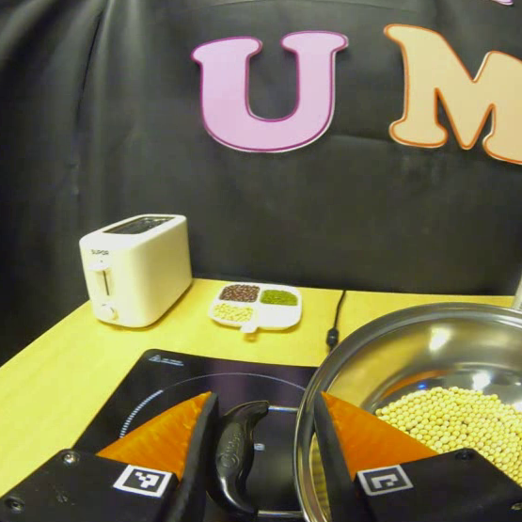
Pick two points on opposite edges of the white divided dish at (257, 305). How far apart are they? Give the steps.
Physical size ≈ 15.2 cm
Opposite edges: (210, 305), (301, 311)
Apparent size = √((301 − 210)² + (311 − 305)²) = 91 px
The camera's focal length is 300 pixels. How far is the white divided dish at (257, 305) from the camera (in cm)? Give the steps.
Depth = focal length × physical size / apparent size = 300 × 15.2 / 91 = 50.1 cm
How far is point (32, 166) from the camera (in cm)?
47.3
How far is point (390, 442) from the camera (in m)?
0.079
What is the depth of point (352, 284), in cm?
59.3
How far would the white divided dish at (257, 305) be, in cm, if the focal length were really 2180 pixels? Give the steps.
Depth = focal length × physical size / apparent size = 2180 × 15.2 / 91 = 364.1 cm
